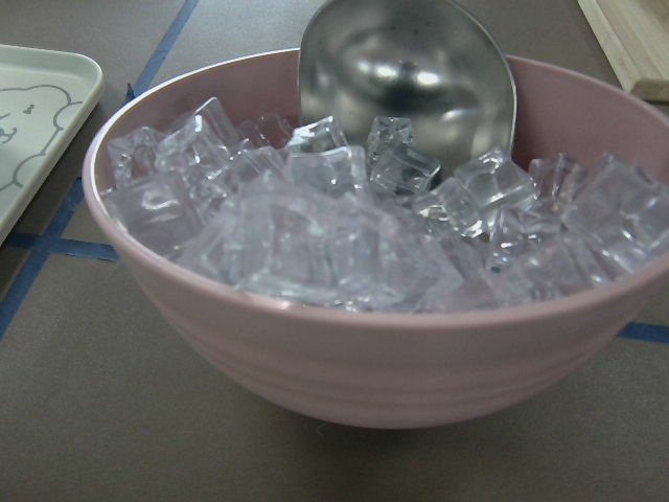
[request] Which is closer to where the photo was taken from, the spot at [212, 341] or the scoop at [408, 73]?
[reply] spot at [212, 341]
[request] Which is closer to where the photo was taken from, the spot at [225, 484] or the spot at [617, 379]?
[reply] spot at [225, 484]
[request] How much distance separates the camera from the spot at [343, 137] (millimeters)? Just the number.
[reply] 203
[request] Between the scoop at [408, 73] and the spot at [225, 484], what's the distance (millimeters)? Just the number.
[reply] 188
